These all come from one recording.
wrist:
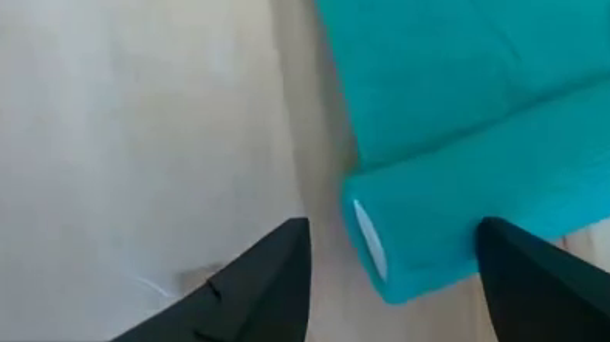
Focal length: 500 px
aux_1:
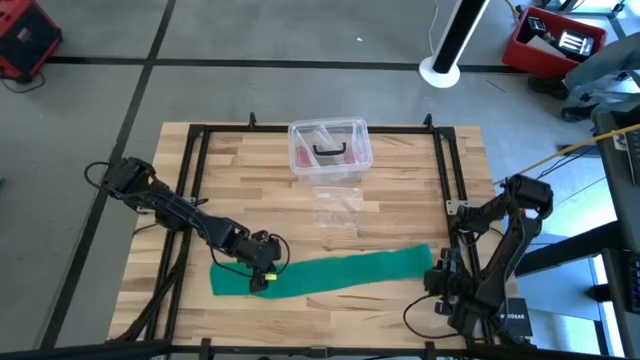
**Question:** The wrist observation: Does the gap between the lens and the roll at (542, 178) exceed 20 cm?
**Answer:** nope

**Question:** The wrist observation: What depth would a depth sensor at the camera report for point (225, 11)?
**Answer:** 11 cm

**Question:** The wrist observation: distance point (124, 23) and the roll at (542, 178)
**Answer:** 9 cm

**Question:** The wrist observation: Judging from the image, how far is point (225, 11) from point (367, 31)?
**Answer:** 3 cm

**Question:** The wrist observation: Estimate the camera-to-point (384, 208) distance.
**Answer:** 11 cm

